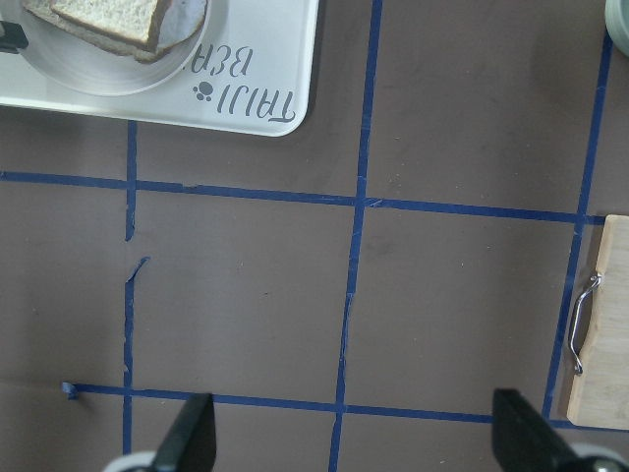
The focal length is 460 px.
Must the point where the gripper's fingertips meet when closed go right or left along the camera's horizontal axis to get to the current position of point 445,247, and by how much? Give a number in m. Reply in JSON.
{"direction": "right", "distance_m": 0.127}

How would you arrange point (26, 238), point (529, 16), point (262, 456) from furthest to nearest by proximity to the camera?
point (262, 456) > point (26, 238) > point (529, 16)

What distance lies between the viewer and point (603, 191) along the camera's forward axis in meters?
0.481

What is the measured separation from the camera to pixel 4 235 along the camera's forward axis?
495 millimetres

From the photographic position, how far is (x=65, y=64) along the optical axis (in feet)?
1.531

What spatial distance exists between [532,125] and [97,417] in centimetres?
58.0

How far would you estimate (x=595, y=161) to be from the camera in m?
0.476

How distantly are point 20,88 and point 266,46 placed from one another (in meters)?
0.260

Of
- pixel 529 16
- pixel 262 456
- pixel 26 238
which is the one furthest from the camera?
pixel 262 456

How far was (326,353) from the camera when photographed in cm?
51.4

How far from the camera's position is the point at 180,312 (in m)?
0.506

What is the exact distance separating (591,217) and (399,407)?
295 millimetres

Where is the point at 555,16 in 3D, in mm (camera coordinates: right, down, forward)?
(238, -219, 453)

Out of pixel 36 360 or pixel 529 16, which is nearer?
pixel 529 16

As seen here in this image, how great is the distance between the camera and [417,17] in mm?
455

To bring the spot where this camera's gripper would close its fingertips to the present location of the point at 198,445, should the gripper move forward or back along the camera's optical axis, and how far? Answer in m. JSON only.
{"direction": "back", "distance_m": 0.034}

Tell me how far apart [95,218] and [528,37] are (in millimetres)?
485

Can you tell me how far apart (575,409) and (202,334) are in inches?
16.72

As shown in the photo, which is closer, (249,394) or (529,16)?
(529,16)

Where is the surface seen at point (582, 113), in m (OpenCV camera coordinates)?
(0.273, -0.126, 0.468)

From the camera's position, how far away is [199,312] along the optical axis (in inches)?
19.92

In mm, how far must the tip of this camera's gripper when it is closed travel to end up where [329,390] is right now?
380

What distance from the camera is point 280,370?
0.518 metres

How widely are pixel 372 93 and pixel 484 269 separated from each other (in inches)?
8.74

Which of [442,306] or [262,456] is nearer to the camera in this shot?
[442,306]

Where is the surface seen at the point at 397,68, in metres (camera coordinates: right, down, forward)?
(0.082, -0.170, 0.464)

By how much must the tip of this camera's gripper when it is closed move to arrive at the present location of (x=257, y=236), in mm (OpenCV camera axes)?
(-76, -57, 333)
